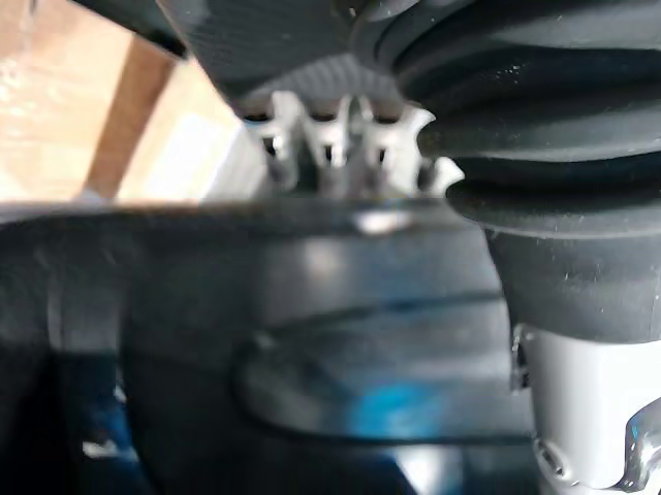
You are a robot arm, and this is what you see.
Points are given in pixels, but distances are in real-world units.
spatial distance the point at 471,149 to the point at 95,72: 381 mm
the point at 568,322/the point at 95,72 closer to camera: the point at 568,322
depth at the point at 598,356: 80 mm
